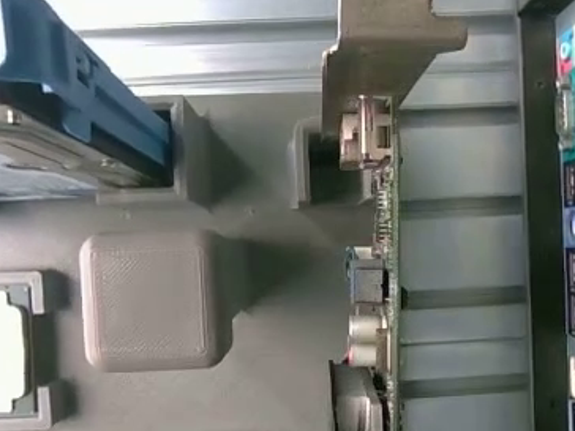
Between the point at (495, 278) and the point at (95, 65), the one that lies farther from the camera is the point at (495, 278).
Measured from the camera, the point at (463, 250) is 0.270 m away.
The distance from the camera to the point at (386, 87) is 0.137 m.
The point at (117, 210) lies at roughly 0.268 m from the camera.
